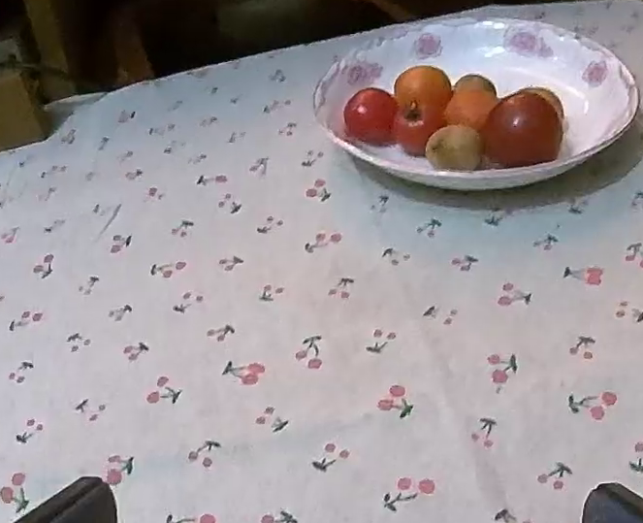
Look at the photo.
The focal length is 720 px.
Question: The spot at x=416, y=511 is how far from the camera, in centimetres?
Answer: 23.8 centimetres, roughly.

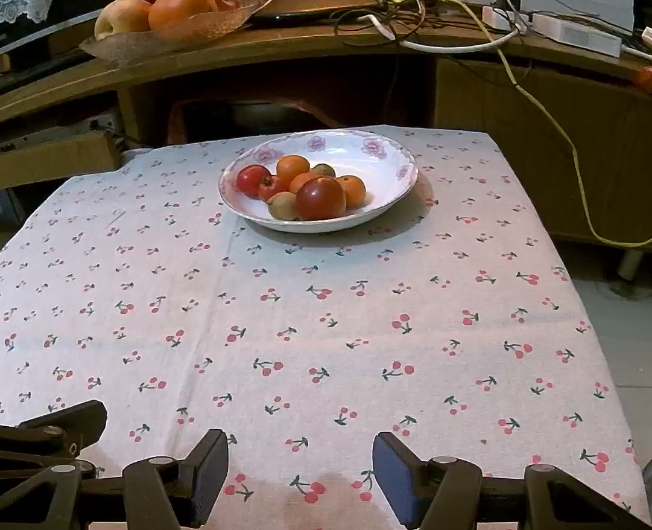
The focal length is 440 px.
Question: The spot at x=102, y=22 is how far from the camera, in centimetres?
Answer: 46.1 centimetres, roughly.

